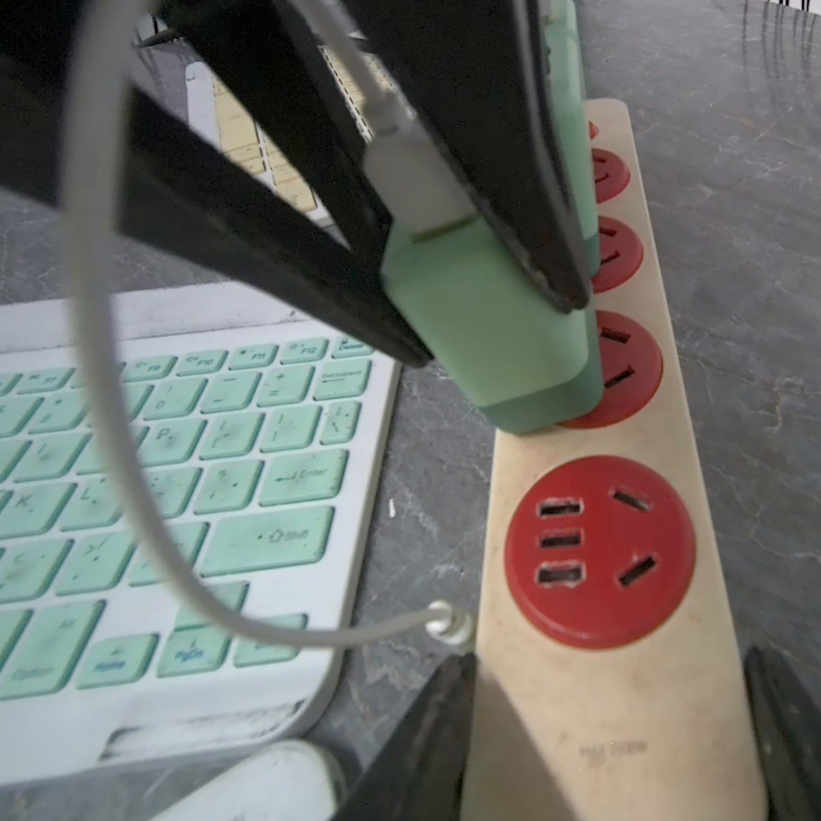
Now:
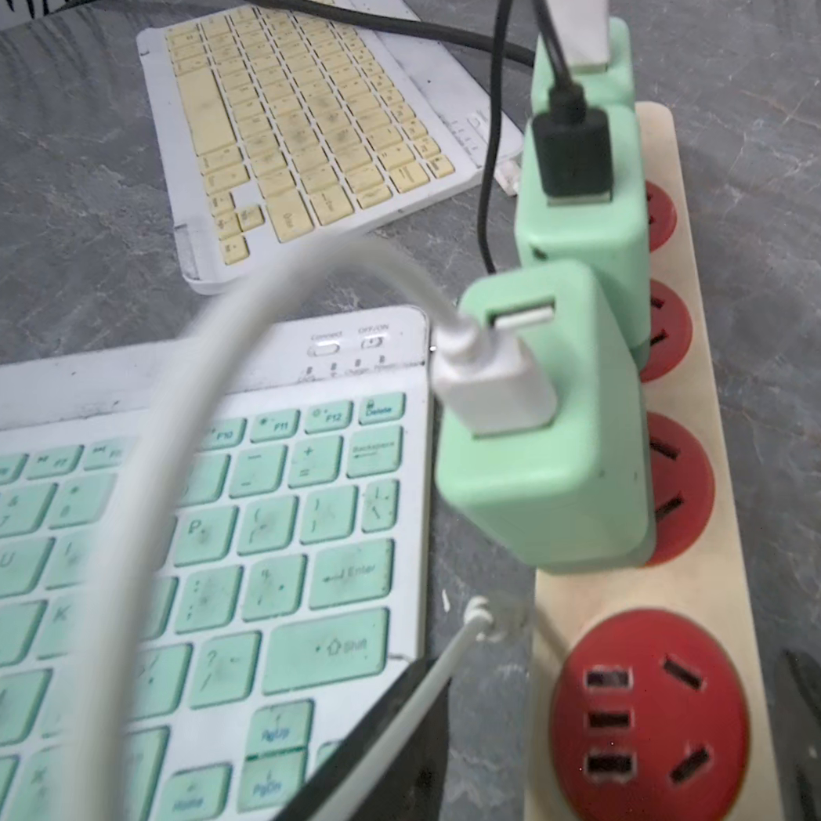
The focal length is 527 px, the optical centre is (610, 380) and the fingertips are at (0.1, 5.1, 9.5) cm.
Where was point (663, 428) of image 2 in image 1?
[614, 320]
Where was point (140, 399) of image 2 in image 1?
[132, 332]
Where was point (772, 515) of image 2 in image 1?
[717, 445]
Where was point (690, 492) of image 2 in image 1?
[639, 365]
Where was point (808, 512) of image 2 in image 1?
[754, 444]
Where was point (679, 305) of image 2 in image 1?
[631, 235]
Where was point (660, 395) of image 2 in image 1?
[611, 299]
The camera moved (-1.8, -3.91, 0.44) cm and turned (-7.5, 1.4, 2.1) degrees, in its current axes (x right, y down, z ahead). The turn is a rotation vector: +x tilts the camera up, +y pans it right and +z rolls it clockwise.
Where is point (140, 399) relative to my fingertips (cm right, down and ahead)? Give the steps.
Match in image 1: (132, 332)
Lens distortion: small
With the camera's turn undone = (132, 332) rotated by (7.5, -1.4, -2.1) degrees = (96, 278)
Disparity in y = 278 - 399 = -121 px
Pixels from centre = 278 - 380 = -102 px
Depth = (focal length * move down - pixels from centre * move ahead) / disparity = (527 * (-3.91) - (-102) * 0.44) / (-121) = (-2060.57 - (-44.88)) / (-121) = -2015.69 / (-121) = 16.7 cm
Right of the camera = (x - centre x) * depth / focal length = (140 - 610) * 16.7 / 527 = -14.9 cm
Down from the camera = (y - centre y) * depth / focal length = (399 - 380) * 16.7 / 527 = 0.6 cm
From the fingertips = (right, down, depth) - fingertips = (-14.9, 0.6, 16.7) - (0.1, 5.1, 9.5) = (-15.0, -4.5, 7.2) cm
Between the fingers? no
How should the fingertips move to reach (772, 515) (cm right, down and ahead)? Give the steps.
Match in image 1: (717, 445)
Lens distortion: small
With the camera's turn undone = (717, 445) rotated by (7.5, -1.4, -2.1) degrees = (704, 372)
Disparity in y = 372 - 515 = -143 px
Pixels from centre = 372 - 380 = -8 px
Depth = (focal length * move down - pixels from centre * move ahead) / disparity = (527 * (-3.91) - (-8) * 0.44) / (-143) = (-2060.57 - (-3.52)) / (-143) = -2057.05 / (-143) = 14.4 cm
Right of the camera ≈ 4.4 cm
Down from the camera ≈ 3.5 cm
From the fingertips = (right, down, depth) - fingertips = (4.4, 3.5, 14.4) - (0.1, 5.1, 9.5) = (4.3, -1.6, 4.9) cm
Between the fingers? no
